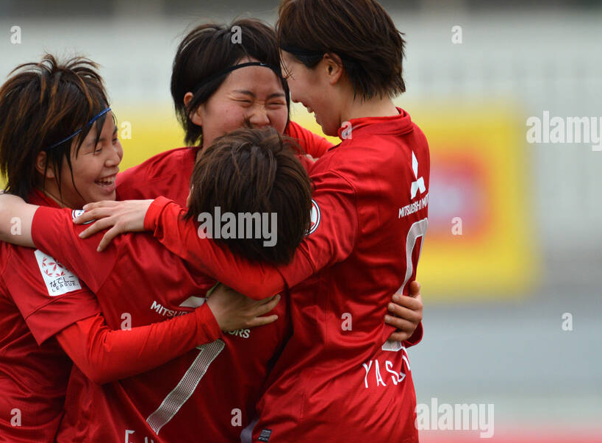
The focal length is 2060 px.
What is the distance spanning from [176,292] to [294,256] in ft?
0.94

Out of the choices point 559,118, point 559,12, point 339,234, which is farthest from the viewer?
point 559,12

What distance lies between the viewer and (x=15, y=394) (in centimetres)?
446

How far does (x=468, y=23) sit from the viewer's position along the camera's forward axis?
19253 mm

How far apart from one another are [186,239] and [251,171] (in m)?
0.21

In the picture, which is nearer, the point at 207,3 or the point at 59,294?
the point at 59,294

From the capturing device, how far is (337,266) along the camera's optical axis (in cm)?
428

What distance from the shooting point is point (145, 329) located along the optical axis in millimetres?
4044

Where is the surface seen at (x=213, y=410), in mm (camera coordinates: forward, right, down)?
(4294, -183, 394)

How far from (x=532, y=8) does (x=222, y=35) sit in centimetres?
1732

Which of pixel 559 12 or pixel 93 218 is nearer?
pixel 93 218

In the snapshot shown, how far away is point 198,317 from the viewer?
407 cm

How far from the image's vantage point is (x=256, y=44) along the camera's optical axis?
15.3 feet

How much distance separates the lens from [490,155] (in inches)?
623

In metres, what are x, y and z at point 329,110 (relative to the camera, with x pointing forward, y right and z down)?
(4.49, 0.06, -0.24)

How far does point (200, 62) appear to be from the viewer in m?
4.66

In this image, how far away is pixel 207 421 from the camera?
14.0 feet

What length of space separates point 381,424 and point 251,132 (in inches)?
27.1

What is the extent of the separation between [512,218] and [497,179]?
0.44 metres

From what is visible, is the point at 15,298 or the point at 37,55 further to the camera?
the point at 37,55

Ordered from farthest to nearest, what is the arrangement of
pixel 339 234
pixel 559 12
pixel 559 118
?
pixel 559 12 → pixel 559 118 → pixel 339 234

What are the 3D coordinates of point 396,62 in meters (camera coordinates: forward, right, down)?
(4.44, 0.21, -0.34)

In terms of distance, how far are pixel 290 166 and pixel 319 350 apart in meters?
0.46
